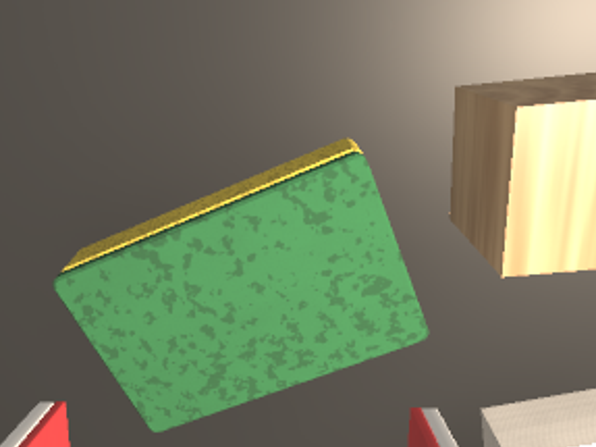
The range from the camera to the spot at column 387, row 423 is 21.5 centimetres.
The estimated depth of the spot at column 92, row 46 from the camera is 15.8 centimetres.
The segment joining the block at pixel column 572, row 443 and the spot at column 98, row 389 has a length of 18.3 centimetres.
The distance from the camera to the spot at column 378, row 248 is 15.8 centimetres.
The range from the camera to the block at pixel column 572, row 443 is 18.8 centimetres.
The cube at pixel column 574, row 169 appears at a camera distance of 13.1 centimetres.
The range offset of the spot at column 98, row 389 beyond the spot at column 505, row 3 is 4.4 centimetres.
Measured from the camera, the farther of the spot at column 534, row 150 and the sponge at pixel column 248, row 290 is the sponge at pixel column 248, row 290.
